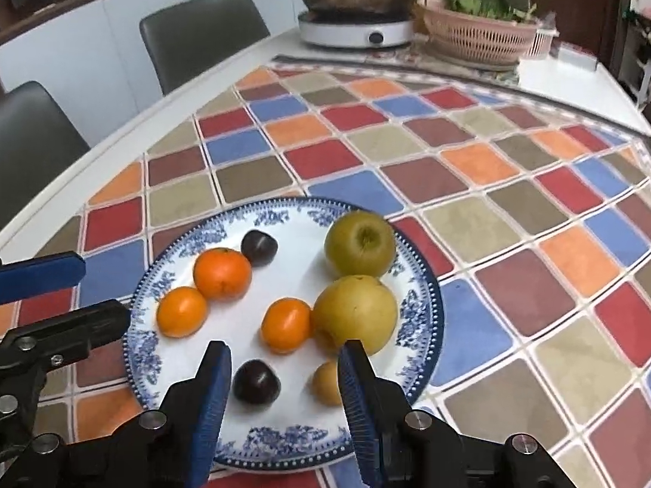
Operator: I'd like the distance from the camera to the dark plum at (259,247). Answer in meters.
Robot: 0.267
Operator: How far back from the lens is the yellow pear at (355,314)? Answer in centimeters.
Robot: 19.2
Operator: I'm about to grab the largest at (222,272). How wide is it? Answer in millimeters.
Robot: 40
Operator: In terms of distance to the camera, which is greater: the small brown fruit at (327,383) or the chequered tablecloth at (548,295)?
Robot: chequered tablecloth
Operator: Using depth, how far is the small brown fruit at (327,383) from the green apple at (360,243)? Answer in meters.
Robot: 0.089
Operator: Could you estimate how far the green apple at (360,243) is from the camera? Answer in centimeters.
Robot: 22.7
